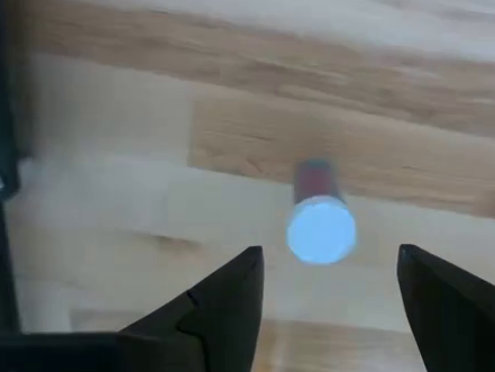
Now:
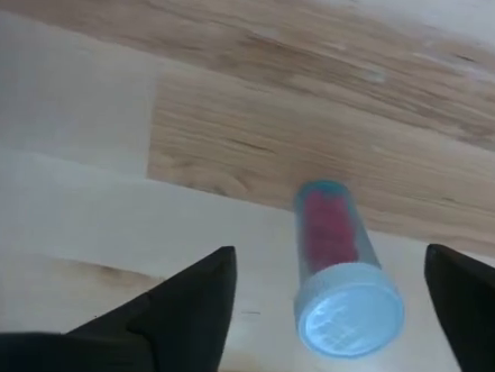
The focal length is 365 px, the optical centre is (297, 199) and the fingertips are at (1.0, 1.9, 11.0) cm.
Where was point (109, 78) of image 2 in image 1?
[159, 98]
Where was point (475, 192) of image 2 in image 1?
[428, 160]
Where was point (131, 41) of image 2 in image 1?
[173, 72]
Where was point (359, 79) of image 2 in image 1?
[331, 84]
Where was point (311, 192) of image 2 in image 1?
[302, 168]
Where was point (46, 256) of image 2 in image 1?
[122, 230]
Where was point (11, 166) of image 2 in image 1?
[99, 165]
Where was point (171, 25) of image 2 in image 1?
[199, 60]
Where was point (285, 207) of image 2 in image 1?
[285, 181]
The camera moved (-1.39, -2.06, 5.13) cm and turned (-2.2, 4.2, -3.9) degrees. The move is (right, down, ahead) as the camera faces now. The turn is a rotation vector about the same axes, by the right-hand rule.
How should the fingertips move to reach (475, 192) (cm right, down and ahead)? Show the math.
Match in image 1: (428, 160)
Lens distortion: small
With the camera's turn undone = (428, 160) rotated by (2.2, -4.2, 3.9) degrees = (402, 155)
Disparity in x = 402 - 475 = -73 px
Pixels from centre = 402 - 297 = 105 px
Depth = (focal length * move right - pixels from centre * move ahead) / disparity = (365 * (-1.39) - 105 * 5.13) / (-73) = (-507.35 - 538.65) / (-73) = -1046 / (-73) = 14.3 cm
Right of the camera = (x - centre x) * depth / focal length = (475 - 297) * 14.3 / 365 = 7.0 cm
Down from the camera = (y - centre y) * depth / focal length = (192 - 199) * 14.3 / 365 = -0.3 cm
Offset = (right, down, depth) - fingertips = (7.0, -0.3, 14.3) - (1.0, 1.9, 11.0) = (6.0, -2.2, 3.3) cm
Is that point where the fingertips would close? no
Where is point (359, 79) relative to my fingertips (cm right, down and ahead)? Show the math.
Match in image 1: (331, 84)
Lens distortion: small
With the camera's turn undone = (331, 84) rotated by (2.2, -4.2, 3.9) degrees = (313, 71)
Disparity in x = 313 - 359 = -46 px
Pixels from centre = 313 - 297 = 16 px
Depth = (focal length * move right - pixels from centre * move ahead) / disparity = (365 * (-1.39) - 16 * 5.13) / (-46) = (-507.35 - 82.08) / (-46) = -589.43 / (-46) = 12.8 cm
Right of the camera = (x - centre x) * depth / focal length = (359 - 297) * 12.8 / 365 = 2.2 cm
Down from the camera = (y - centre y) * depth / focal length = (79 - 199) * 12.8 / 365 = -4.2 cm
Offset = (right, down, depth) - fingertips = (2.2, -4.2, 12.8) - (1.0, 1.9, 11.0) = (1.2, -6.1, 1.8) cm
Is that point where the fingertips would close? no
